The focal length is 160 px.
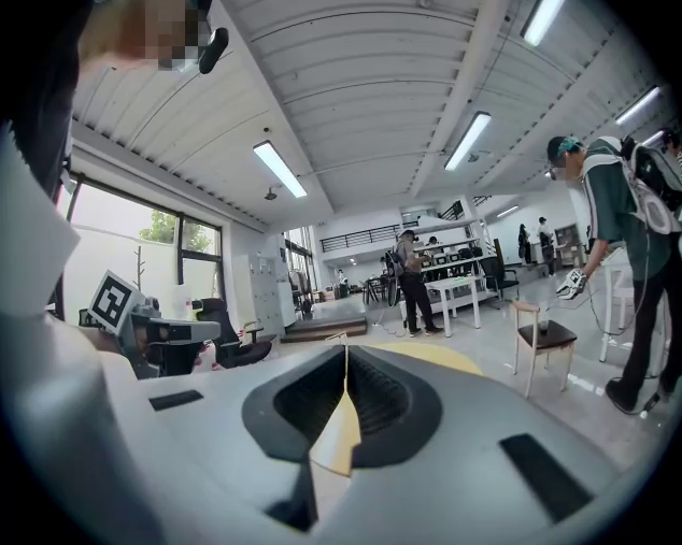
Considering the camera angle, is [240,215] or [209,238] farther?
[240,215]

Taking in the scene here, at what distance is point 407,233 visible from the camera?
2.35 metres

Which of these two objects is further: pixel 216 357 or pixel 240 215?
pixel 240 215

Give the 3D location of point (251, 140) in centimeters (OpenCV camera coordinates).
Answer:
(-111.4, -160.6, 149.6)

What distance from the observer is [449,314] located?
280.7cm

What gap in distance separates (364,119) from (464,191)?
129.47 inches

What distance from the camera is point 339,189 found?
3105 mm

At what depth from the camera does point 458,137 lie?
168.7cm

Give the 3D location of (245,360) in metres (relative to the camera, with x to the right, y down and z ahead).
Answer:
(-1.012, 0.939, 1.472)

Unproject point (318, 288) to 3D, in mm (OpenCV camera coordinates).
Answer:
(-706, 518, 5148)

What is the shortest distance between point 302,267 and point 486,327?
4.70 meters

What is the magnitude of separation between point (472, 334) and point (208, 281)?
441.4 cm

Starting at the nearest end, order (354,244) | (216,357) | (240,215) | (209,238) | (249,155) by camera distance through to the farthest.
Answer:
(216,357)
(249,155)
(209,238)
(240,215)
(354,244)

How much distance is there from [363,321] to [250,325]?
2173 millimetres

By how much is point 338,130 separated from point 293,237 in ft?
12.02

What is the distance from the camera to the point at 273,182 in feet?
8.06

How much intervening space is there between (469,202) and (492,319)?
9.559ft

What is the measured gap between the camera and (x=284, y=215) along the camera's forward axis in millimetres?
3829

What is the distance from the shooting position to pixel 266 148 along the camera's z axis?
1344 millimetres

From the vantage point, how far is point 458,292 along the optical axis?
3.41m

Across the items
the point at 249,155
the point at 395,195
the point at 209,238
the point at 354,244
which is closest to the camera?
the point at 249,155

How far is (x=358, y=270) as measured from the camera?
541.8 centimetres

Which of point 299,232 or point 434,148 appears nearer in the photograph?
point 434,148
